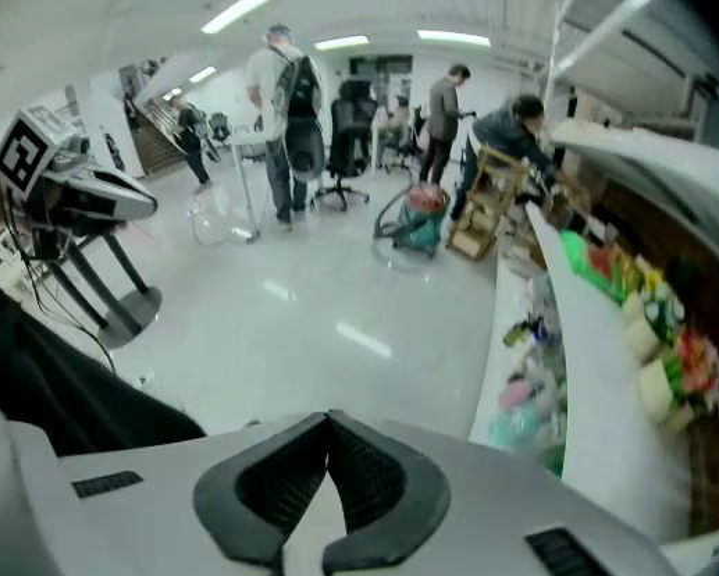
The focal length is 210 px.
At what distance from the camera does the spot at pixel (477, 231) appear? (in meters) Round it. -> about 2.03 m
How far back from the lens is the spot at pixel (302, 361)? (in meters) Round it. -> about 1.00 m
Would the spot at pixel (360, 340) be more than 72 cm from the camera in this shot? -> yes
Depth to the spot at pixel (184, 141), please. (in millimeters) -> about 2205 mm
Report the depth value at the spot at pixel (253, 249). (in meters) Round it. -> about 1.64 m
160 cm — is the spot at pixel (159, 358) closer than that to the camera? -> yes
